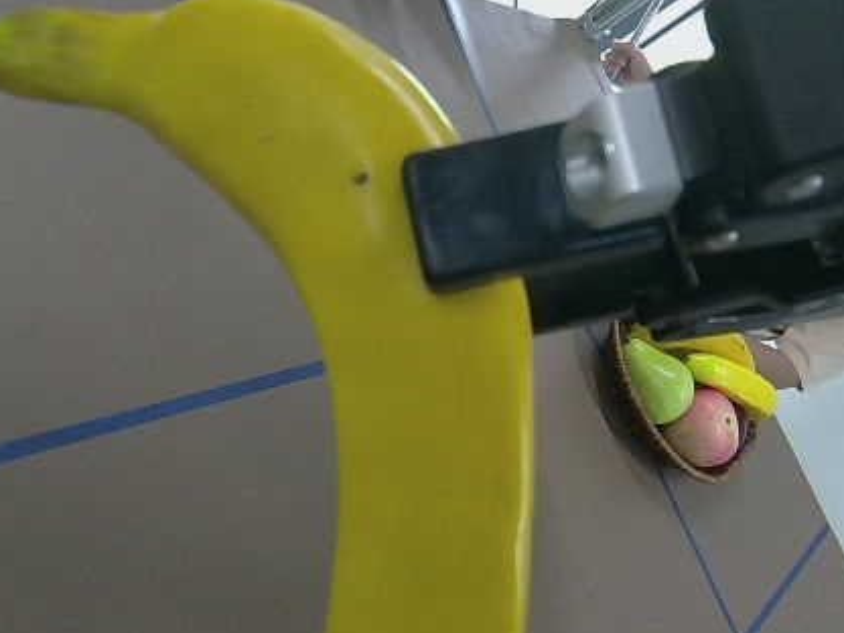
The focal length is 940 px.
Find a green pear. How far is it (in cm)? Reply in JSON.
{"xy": [664, 382], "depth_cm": 94.9}
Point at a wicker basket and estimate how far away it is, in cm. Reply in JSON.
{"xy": [642, 425], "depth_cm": 96.5}
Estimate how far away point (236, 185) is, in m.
0.169
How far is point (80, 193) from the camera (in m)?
0.591
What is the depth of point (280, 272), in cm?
69.8
